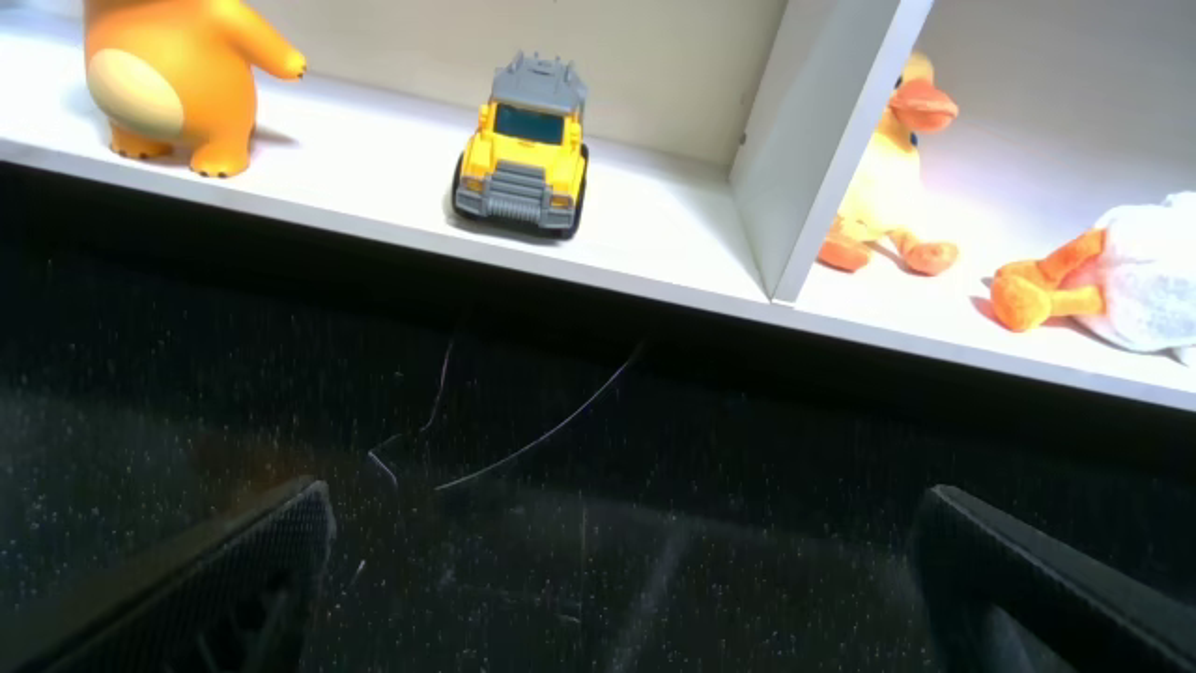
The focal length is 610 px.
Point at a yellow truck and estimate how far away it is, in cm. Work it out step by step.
Pixel: (526, 157)
Opposite edges: (511, 222), (546, 61)
Size in the image = sqrt((546 - 511)^2 + (222 - 61)^2) = 165 px
True size ≈ 7.9 cm
Distance = focal length * true size / size in the image = 610 * 7.9 / 165 = 29.2 cm
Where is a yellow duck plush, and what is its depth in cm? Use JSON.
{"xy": [879, 215], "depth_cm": 35.2}
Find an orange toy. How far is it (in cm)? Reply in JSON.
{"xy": [172, 49], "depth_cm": 25.0}
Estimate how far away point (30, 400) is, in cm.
27.4
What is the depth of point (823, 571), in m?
0.285
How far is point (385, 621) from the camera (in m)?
0.225
